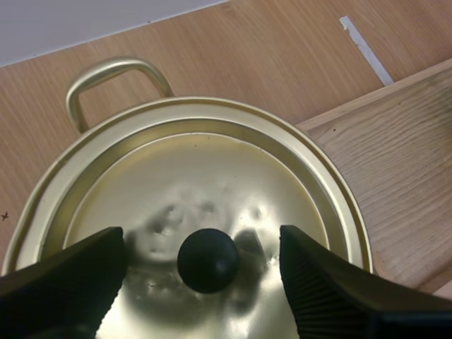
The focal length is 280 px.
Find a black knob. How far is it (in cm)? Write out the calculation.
Pixel: (207, 260)
Edges: (185, 284), (230, 238)
Apparent span = sqrt((230 - 185)^2 + (284 - 238)^2) = 64 px
Physical span: about 2.5 cm
Depth = focal length * physical span / apparent span = 280 * 2.5 / 64 = 10.9 cm
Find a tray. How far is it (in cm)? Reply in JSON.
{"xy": [395, 176], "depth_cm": 23.0}
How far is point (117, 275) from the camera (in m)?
0.110
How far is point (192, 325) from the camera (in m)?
0.121
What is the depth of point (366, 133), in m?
0.238
